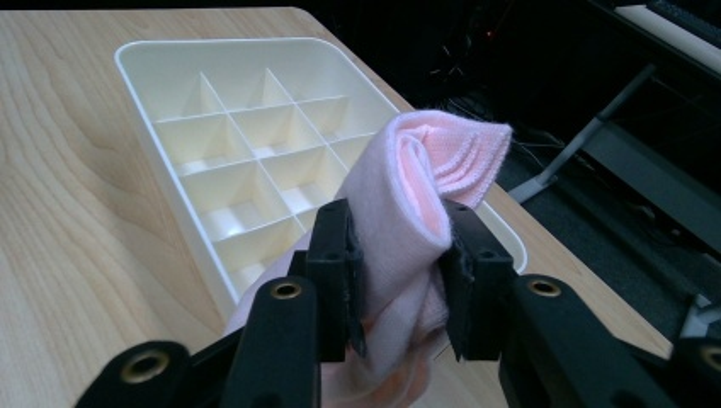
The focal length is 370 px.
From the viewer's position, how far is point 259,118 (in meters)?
0.33

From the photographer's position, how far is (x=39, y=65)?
34.1cm

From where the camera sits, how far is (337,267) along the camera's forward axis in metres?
0.07

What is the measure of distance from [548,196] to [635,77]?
0.55m

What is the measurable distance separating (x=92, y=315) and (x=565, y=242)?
63.40 inches

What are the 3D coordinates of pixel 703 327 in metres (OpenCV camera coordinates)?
(1.229, 0.443, 1.317)

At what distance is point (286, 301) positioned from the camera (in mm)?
64

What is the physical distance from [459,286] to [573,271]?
37.5cm

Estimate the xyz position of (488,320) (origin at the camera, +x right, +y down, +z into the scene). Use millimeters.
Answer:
(25, 23, 72)

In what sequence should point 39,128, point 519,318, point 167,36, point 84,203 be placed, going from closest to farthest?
point 519,318
point 84,203
point 39,128
point 167,36

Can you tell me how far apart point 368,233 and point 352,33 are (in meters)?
1.77

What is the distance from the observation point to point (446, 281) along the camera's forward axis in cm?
8.4

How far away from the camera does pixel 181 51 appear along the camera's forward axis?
30.5cm

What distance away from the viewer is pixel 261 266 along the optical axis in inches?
10.86

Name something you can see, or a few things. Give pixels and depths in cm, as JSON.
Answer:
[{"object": "folded pink cloth", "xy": [407, 211], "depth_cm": 7.9}]

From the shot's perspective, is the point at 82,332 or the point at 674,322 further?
the point at 674,322

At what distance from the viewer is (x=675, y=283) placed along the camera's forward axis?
1519mm

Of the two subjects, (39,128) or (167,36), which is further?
(167,36)
